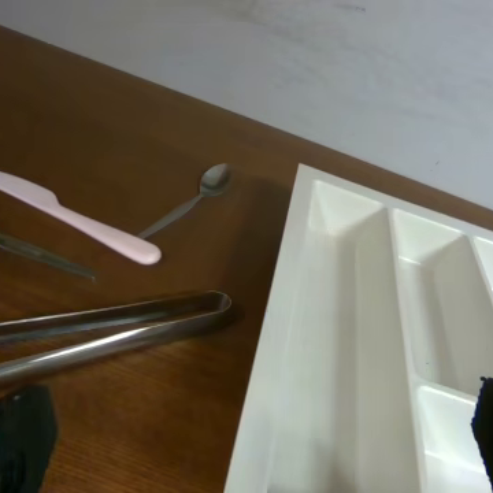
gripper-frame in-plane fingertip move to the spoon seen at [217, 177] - Left by 5.4 cm; down by 6.6 cm
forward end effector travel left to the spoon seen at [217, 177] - 37.7 cm
